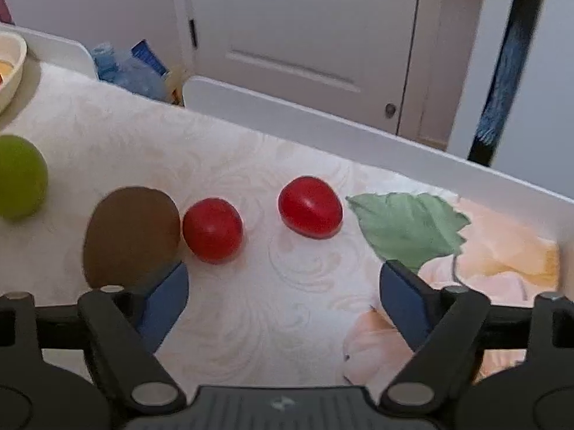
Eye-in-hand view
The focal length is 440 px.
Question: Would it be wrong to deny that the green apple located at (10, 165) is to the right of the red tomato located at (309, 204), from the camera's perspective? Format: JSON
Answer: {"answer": "no"}

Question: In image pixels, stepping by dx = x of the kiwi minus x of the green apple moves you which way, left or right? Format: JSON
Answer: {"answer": "right"}

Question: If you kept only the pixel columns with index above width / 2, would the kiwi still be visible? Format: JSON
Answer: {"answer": "no"}

